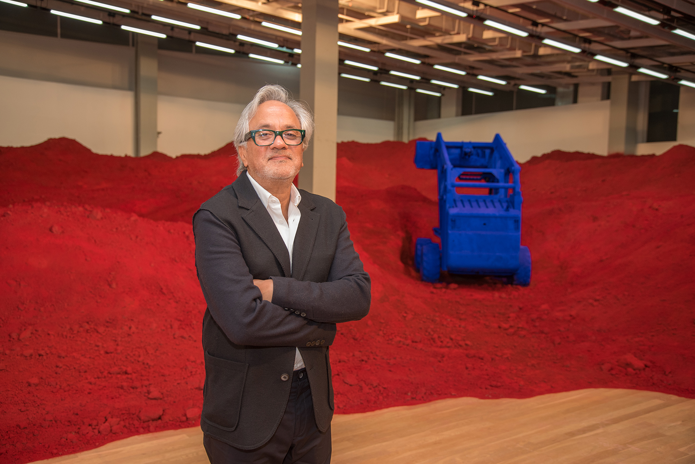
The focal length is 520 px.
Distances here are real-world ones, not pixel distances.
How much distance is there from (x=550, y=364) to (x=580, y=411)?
1429 millimetres

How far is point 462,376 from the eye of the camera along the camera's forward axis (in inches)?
198

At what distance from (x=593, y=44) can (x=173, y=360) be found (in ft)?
41.5

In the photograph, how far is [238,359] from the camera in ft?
5.83

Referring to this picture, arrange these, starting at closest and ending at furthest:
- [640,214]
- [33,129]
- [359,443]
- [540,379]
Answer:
[359,443], [540,379], [640,214], [33,129]

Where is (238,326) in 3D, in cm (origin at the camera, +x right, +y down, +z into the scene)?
(-35, 30, 167)

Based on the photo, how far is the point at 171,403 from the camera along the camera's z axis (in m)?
4.06

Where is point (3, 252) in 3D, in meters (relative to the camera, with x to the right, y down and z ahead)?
(-3.54, 0.21, 5.38)

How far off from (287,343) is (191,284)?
15.0 ft

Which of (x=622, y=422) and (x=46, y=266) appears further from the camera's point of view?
(x=46, y=266)

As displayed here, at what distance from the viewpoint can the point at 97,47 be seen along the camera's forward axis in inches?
597

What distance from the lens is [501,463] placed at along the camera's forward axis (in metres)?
3.19

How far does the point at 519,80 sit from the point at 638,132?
411 centimetres

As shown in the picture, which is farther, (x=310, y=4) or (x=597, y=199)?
(x=597, y=199)

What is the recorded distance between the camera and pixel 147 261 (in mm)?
5992

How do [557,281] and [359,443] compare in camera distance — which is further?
[557,281]

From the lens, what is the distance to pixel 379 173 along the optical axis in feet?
56.3

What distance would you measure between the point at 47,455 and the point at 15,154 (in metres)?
11.7

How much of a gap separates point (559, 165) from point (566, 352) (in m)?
11.3

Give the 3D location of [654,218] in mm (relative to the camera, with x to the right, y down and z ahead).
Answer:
(5425, -231, 9250)

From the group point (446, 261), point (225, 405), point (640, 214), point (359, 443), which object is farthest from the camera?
point (640, 214)

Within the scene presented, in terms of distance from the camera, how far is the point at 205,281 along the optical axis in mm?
1728

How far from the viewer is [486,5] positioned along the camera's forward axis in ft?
33.3
